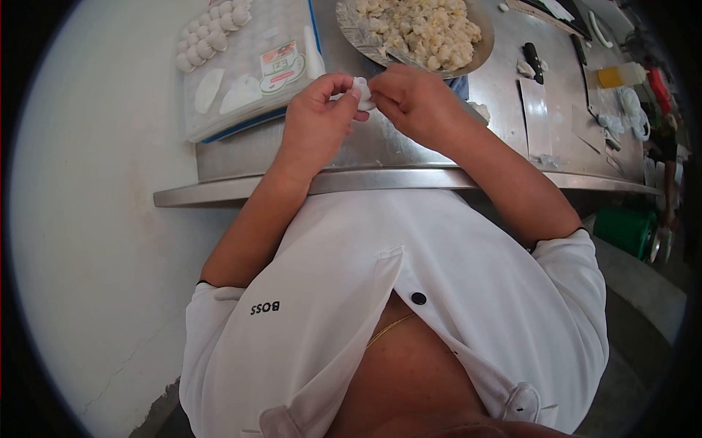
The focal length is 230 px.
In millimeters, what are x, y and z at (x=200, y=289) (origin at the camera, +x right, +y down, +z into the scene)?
(-214, 108, 245)

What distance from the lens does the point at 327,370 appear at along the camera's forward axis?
10.1 centimetres

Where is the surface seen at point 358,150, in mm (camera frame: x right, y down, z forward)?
(7, -117, 424)

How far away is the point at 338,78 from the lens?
218 millimetres

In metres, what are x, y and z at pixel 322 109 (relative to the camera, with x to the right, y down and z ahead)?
(-0.033, -0.106, 0.216)

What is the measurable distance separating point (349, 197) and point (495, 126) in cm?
37.4

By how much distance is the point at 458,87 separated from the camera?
363 mm

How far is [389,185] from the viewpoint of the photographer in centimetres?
27.5

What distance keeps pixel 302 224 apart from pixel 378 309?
15.4 cm

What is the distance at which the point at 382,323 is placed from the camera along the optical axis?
149 mm

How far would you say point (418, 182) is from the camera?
0.903 feet

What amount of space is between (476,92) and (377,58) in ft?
0.74

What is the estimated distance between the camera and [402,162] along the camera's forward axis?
1.383 ft

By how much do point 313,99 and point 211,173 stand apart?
1.269 feet

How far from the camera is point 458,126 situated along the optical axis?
0.20 metres

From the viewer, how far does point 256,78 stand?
31.1cm
